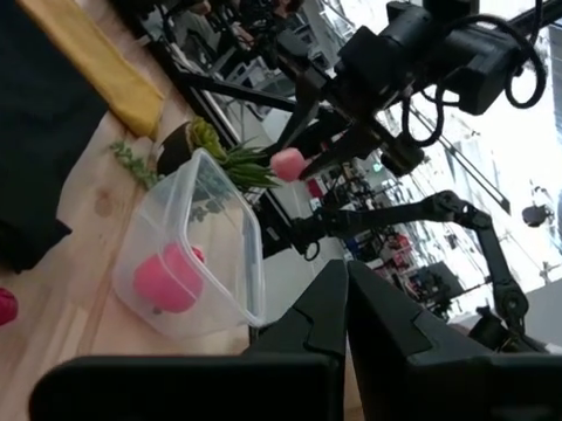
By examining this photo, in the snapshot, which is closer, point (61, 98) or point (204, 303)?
point (204, 303)

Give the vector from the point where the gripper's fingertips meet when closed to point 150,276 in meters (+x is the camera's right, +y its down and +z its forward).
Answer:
(-0.123, 0.033, 0.203)

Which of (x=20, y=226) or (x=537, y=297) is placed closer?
(x=20, y=226)

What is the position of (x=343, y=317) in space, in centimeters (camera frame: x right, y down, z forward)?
(1.2, 2.0, 6.9)

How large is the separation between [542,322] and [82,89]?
3627 mm

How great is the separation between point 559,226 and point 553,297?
0.657 metres

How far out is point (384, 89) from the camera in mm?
343

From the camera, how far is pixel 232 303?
0.315m

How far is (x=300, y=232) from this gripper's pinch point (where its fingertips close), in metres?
0.887

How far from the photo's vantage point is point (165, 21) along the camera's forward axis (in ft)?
2.302

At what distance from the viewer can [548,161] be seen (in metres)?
3.044

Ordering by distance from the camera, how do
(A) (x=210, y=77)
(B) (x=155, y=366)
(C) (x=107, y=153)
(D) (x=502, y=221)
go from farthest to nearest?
(D) (x=502, y=221) → (A) (x=210, y=77) → (C) (x=107, y=153) → (B) (x=155, y=366)

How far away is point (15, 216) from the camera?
233mm

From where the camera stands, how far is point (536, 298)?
10.025 feet

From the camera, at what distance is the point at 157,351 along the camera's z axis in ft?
1.109

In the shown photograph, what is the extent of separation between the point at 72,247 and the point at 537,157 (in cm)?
384.0

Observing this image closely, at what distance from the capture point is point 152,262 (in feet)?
1.011

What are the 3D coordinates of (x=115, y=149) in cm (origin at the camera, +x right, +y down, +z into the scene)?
(-17.8, -6.6, 42.8)

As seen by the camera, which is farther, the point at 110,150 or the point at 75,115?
the point at 110,150

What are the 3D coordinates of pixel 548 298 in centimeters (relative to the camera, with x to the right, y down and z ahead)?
(228.1, 75.6, 300.2)

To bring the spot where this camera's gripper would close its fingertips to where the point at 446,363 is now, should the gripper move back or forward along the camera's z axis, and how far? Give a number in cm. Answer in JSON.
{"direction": "back", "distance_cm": 6.4}

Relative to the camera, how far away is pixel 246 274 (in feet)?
1.335

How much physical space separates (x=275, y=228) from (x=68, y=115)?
2.113 feet

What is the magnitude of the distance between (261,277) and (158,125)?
0.297 metres

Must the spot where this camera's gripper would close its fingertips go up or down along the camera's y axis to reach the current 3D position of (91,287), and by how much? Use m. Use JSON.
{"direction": "down", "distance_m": 0.039}

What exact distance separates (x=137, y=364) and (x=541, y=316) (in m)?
3.765

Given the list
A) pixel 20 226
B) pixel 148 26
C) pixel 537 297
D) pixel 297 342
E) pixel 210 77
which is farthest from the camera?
pixel 537 297
